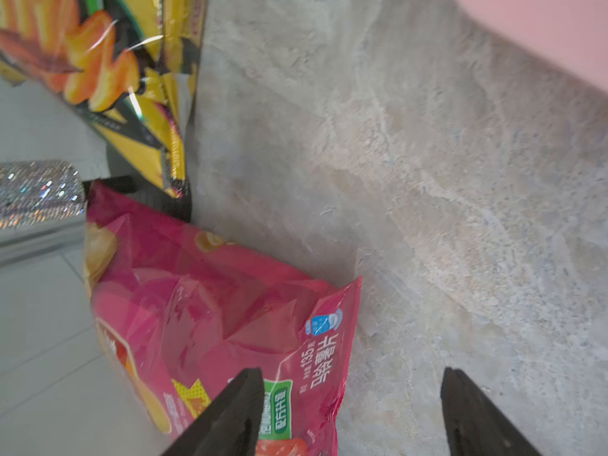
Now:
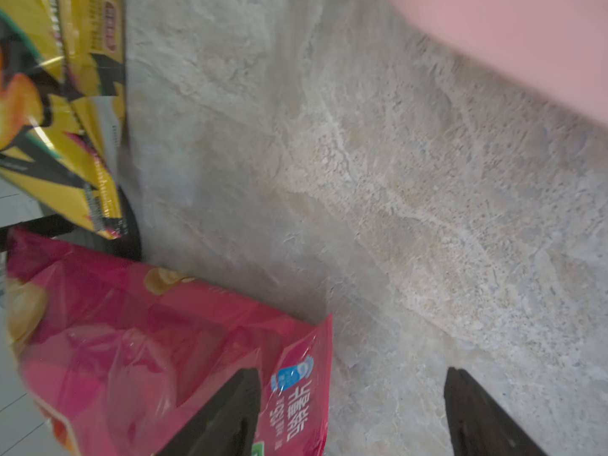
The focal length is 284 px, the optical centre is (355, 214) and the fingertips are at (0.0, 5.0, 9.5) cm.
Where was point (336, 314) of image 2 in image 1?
[363, 282]
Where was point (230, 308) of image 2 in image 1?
[268, 268]
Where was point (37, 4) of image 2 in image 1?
out of view
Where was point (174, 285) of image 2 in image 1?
[219, 246]
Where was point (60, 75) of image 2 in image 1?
[157, 52]
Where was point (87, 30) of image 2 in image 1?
[181, 17]
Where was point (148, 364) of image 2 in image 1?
[200, 305]
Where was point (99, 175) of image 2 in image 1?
[173, 140]
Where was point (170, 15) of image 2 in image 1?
[246, 8]
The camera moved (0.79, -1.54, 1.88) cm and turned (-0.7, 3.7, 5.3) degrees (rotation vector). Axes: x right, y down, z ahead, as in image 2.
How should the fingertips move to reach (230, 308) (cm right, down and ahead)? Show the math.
Same point in image 1: (268, 268)
Lens distortion: small, but non-square pixels can throw off triangulation
Depth ≈ 17.8 cm
Right of the camera ≈ -7.8 cm
Down from the camera ≈ 5.5 cm
From the fingertips = (right, down, depth) − fingertips = (-7.8, 5.5, 17.8) − (0.0, 5.0, 9.5) = (-7.8, 0.5, 8.3) cm
Between the fingers? no
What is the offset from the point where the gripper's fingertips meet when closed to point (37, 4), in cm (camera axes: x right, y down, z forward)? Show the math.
Same point in image 1: out of view, so can't triangulate
Depth ≈ 12.4 cm
Right of the camera ≈ -13.9 cm
Down from the camera ≈ -8.7 cm
From the fingertips = (right, down, depth) − fingertips = (-13.9, -8.7, 12.4) − (0.0, 5.0, 9.5) = (-13.9, -13.7, 2.9) cm
Between the fingers? no
